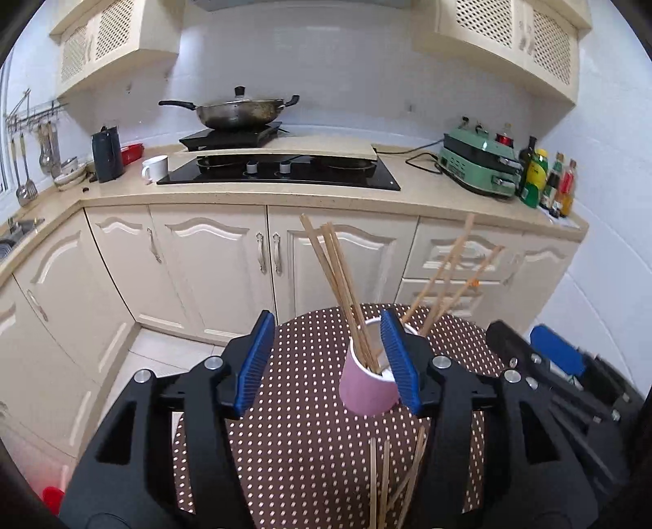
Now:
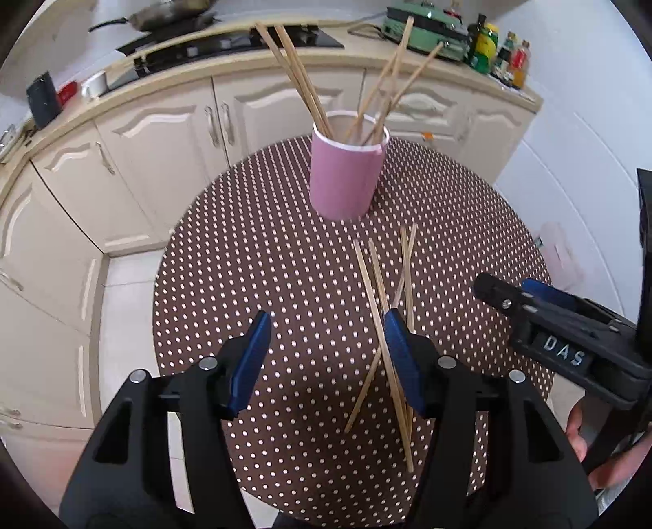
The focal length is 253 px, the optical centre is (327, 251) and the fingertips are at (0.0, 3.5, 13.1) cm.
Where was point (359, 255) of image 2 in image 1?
[373, 452]
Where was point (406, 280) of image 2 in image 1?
[411, 477]
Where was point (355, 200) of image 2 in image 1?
[380, 406]
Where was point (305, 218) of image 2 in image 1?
[330, 406]
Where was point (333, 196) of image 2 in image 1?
[359, 401]
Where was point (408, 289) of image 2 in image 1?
[411, 483]
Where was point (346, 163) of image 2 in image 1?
[374, 386]
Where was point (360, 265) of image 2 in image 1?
[371, 462]
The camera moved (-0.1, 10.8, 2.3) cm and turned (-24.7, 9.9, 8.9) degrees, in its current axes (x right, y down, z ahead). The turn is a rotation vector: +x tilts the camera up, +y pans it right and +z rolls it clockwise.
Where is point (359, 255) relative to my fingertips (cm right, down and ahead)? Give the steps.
In image 1: (373, 452)
Lens distortion: too large to triangulate
Estimated depth ≈ 27.7 cm
Right of the camera = (x − centre x) × depth / focal length = (359 − 327) × 27.7 / 253 = 3.5 cm
Down from the camera = (y − centre y) × depth / focal length = (255 − 251) × 27.7 / 253 = 0.4 cm
From the fingertips = (right, down, depth) − fingertips = (3.5, 0.4, 27.7) − (0.0, 3.5, 13.1) = (3.5, -3.1, 14.6) cm
Would the fingertips close on that exact spot? no
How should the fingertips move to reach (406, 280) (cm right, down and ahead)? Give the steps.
In image 1: (411, 477)
Lens distortion: too large to triangulate
Estimated depth ≈ 26.2 cm
Right of the camera ≈ 8.5 cm
Down from the camera ≈ 3.2 cm
From the fingertips = (right, down, depth) − fingertips = (8.5, 3.2, 26.2) − (0.0, 3.5, 13.1) = (8.5, -0.3, 13.1) cm
Would the fingertips close on that exact spot? no
